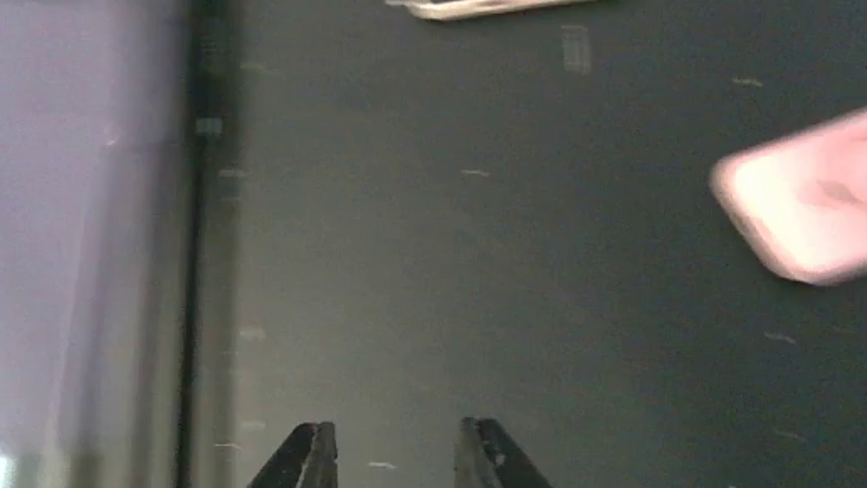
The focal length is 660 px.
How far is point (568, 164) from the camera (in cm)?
38.5
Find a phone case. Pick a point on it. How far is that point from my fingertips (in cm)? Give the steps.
Where the fingertips would meet: pixel (398, 455), depth ≈ 9.6 cm
Phone case: pixel (825, 199), depth ≈ 34.0 cm
Ahead = object depth − fingertip depth = 34.0 − 9.6 = 24.4 cm
Right of the fingertips ≈ 23.0 cm
Down from the fingertips ≈ -4.7 cm
Straight-line distance = √(ahead² + right² + down²) = √(24.4² + 23.0² + (-4.7)²) = 33.9 cm
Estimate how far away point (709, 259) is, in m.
0.343
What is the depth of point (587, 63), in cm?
42.1
